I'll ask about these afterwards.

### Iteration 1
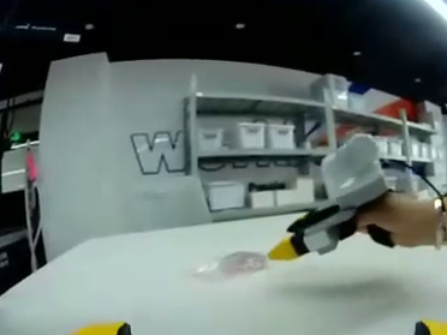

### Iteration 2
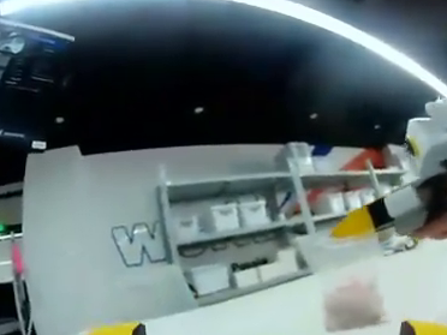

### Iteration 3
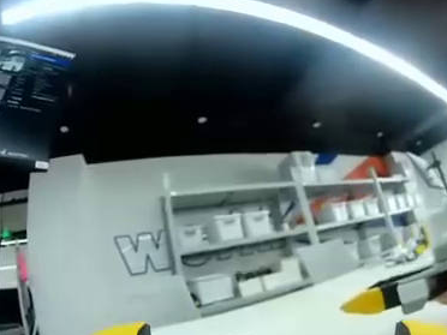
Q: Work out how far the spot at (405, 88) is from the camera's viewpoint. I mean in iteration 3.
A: Around 2.90m
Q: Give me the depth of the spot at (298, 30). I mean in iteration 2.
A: Around 2.22m
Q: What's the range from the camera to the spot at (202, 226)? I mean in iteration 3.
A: Around 2.57m
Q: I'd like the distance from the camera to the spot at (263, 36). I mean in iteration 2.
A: Around 2.25m
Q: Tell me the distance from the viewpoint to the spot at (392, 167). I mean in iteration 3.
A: Around 4.20m
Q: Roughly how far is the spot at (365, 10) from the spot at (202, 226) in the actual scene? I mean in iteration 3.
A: Around 2.80m
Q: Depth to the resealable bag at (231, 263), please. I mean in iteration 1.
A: Around 0.43m
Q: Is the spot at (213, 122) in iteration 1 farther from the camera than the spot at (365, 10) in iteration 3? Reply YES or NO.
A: YES
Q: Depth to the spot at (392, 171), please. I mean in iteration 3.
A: Around 4.19m
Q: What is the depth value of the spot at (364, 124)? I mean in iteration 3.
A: Around 3.57m
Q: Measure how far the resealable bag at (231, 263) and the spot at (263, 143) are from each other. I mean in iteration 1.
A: Around 2.11m
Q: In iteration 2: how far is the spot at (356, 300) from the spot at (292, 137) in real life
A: Around 3.72m
